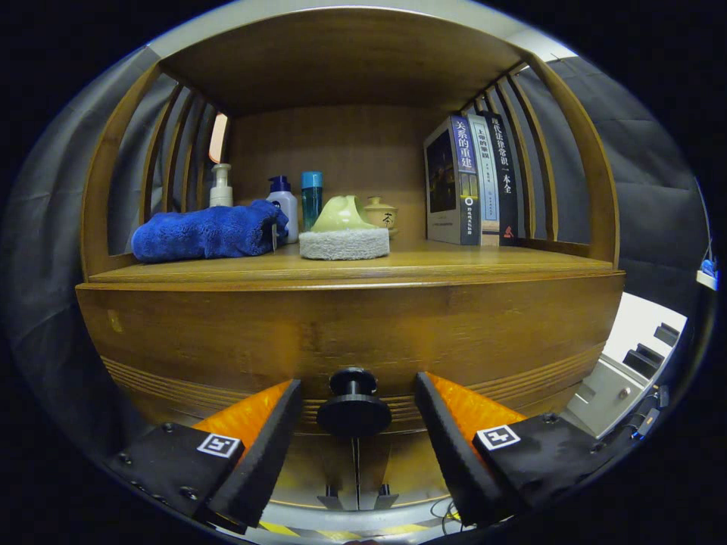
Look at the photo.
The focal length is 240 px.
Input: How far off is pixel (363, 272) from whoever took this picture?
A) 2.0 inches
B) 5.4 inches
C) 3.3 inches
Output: B) 5.4 inches
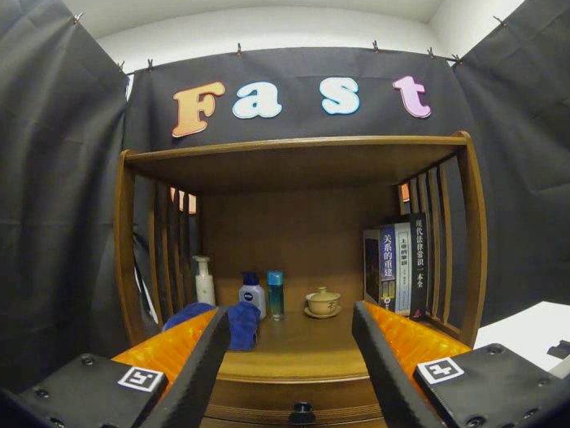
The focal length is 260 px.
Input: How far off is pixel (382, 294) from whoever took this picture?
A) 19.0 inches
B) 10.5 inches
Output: A) 19.0 inches
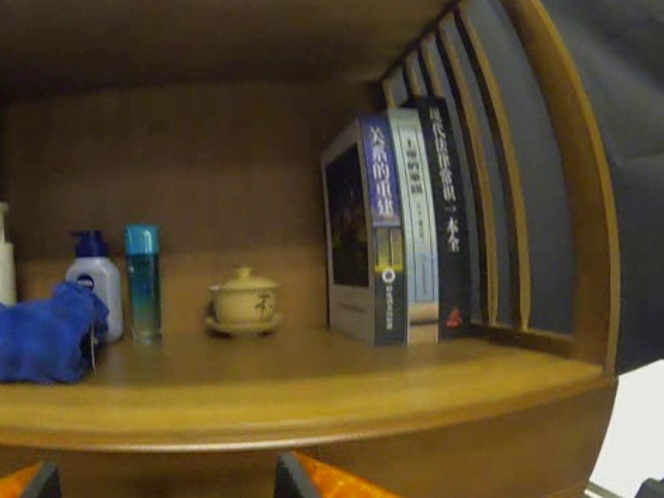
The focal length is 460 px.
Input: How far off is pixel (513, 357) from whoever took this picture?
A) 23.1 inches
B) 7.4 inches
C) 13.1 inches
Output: C) 13.1 inches
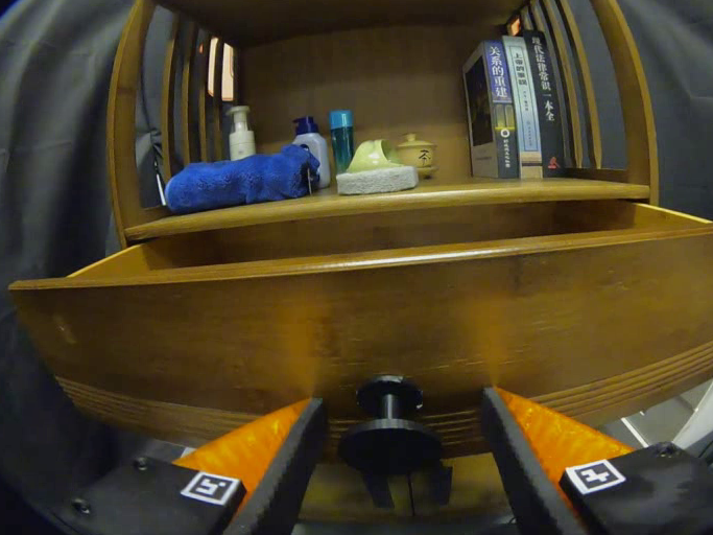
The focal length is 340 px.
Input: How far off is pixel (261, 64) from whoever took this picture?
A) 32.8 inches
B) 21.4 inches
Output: B) 21.4 inches
